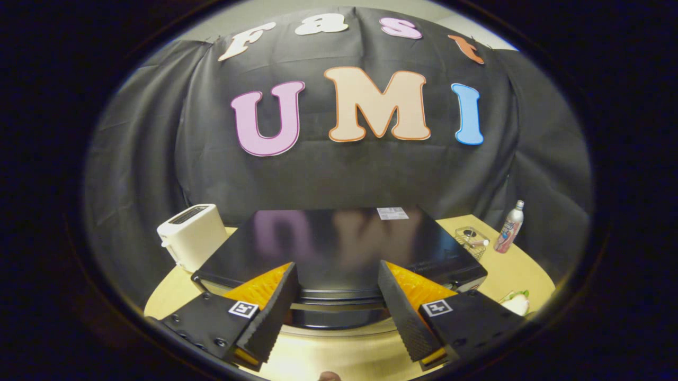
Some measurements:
Can you tell how far the toaster oven at pixel (339, 248) is from the camera?
=> 200 mm.
Can you tell how far pixel (428, 170) is from the camera?
=> 583 mm.
Can you tell how far pixel (446, 128) is from the camera?
=> 515 mm.
Can you tell how far pixel (296, 145) is from the camera?
=> 524 mm.
Can you tell how far pixel (199, 195) is from the camera?
=> 584 mm.
